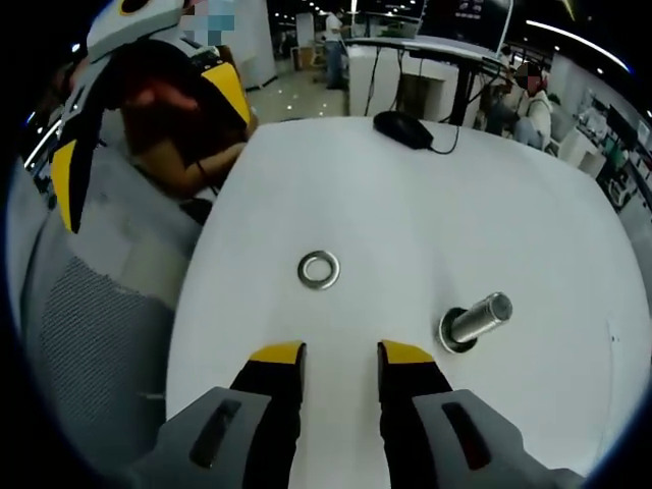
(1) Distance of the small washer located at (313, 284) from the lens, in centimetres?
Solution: ~17.7 cm
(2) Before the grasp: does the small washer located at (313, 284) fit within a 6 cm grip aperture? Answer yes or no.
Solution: Yes
